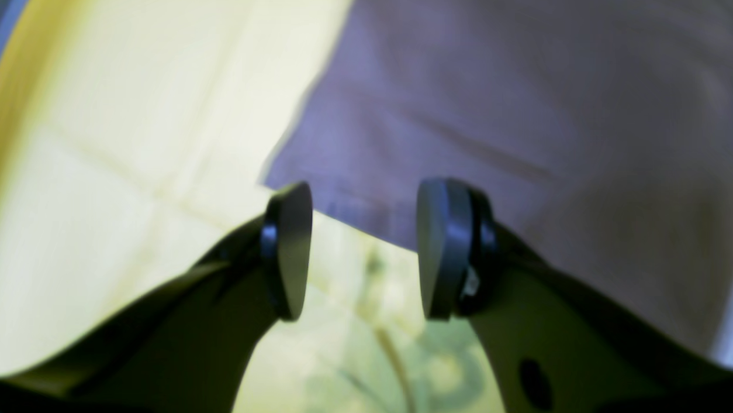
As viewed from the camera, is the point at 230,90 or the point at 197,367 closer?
the point at 197,367

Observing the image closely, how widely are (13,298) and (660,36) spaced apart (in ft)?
1.78

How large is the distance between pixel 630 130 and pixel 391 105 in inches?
5.84

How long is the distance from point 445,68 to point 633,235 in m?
0.16

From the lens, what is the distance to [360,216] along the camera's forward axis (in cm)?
22.9

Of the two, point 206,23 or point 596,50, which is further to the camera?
point 206,23

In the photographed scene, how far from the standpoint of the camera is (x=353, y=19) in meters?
0.24

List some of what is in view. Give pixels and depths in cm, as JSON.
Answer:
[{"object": "cloth", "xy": [109, 172], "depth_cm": 27.9}]

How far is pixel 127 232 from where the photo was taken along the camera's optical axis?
10.67 inches

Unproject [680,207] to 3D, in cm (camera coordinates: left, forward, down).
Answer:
(-17.9, 17.6, 0.1)

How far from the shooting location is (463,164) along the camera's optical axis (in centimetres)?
21.2

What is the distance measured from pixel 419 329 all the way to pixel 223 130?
0.703 ft

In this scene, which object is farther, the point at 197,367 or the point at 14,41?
the point at 14,41

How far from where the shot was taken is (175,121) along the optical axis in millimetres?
270

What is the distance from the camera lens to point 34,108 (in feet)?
1.00

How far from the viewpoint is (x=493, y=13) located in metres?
0.21

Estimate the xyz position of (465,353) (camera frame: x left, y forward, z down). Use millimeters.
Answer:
(-64, 203, 95)

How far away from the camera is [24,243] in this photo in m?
0.29
